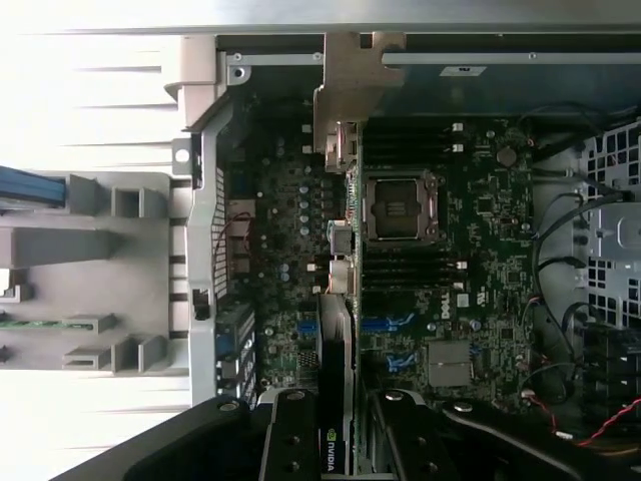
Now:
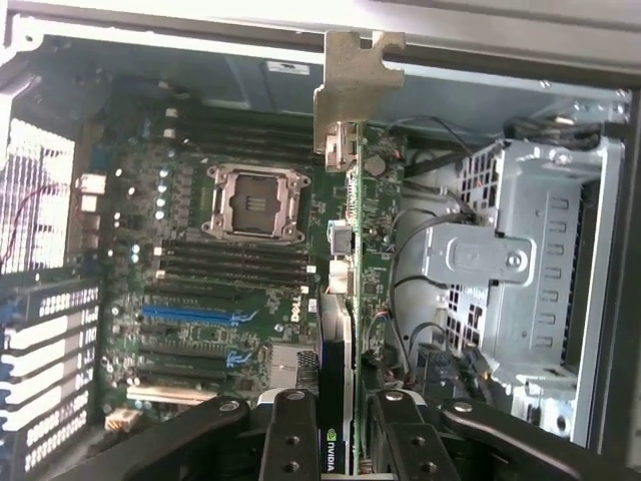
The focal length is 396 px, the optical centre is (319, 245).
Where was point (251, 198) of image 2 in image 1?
[390, 204]
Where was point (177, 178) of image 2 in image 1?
[315, 193]
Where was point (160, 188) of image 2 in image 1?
[302, 205]
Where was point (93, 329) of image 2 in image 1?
[254, 352]
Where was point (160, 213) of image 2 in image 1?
[306, 230]
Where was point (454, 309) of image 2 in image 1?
[600, 286]
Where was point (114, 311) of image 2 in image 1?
[268, 332]
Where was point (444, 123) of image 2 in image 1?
[578, 107]
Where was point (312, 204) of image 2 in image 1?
[449, 202]
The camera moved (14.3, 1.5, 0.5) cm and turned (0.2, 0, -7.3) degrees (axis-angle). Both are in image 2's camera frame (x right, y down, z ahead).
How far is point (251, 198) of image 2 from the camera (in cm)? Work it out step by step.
Match in image 1: (390, 204)
Lens distortion: small
Without the rotation = (390, 204) rotated by (-0.2, 0, 7.3) degrees = (395, 215)
Disparity in x = 395 − 251 = 144 px
Pixels from centre = 395 − 319 = 76 px
Depth = (focal length × move right − pixels from centre × move ahead) ÷ disparity = (396 × 14.3 − 76 × 0.5) ÷ 144 = (5662.8 − 38) ÷ 144 = 5624.8 ÷ 144 = 39.1 cm
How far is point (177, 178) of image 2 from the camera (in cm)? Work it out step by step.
Match in image 1: (315, 193)
Lens distortion: small
Without the rotation = (315, 193) rotated by (-0.2, 0, 7.3) degrees = (322, 194)
Disparity in x = 322 − 177 = 145 px
Pixels from centre = 322 − 319 = 3 px
Depth = (focal length × move right − pixels from centre × move ahead) ÷ disparity = (396 × 14.3 − 3 × 0.5) ÷ 145 = (5662.8 − 1.5) ÷ 145 = 5661.3 ÷ 145 = 39.0 cm
